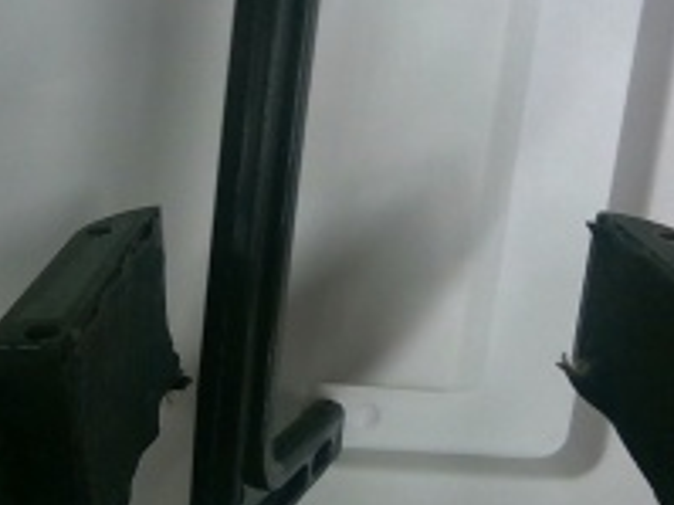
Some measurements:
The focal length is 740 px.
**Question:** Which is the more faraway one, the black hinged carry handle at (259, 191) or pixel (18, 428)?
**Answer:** the black hinged carry handle at (259, 191)

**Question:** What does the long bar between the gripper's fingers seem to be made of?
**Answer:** Probably hard plastic

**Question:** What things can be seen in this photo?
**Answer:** A long dark bar with a short bent end, a pale panel with a raised rounded border, and two dark gripper fingers at the sides.

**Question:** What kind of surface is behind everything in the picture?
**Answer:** It is a smooth, whitish surface with molded edges and soft shadows on it.

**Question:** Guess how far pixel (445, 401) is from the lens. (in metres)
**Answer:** 0.145 m

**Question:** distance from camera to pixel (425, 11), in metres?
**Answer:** 0.134 m

